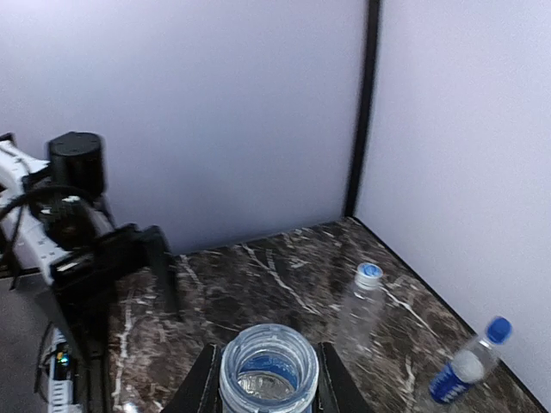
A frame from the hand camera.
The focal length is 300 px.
Between the surface at 442,21 and the surface at 408,133, the one closer to the camera is the surface at 442,21.
Relative to the camera, the surface at 162,354 sits at a depth of 473mm.
The z-distance from the camera to the surface at 493,179 is 456mm.
Measured from the camera, the surface at 22,268 is 592mm away.
For the surface at 313,64 versus the surface at 240,27, the deeper object is the surface at 313,64.
The real-world distance between the surface at 313,64 and the surface at 22,268 is approximately 923mm.
In the real scene, the surface at 162,354 and the surface at 240,27 are separated by 670mm, point to point.
As the crow flies, the surface at 493,179 to the surface at 408,133 is 257mm.
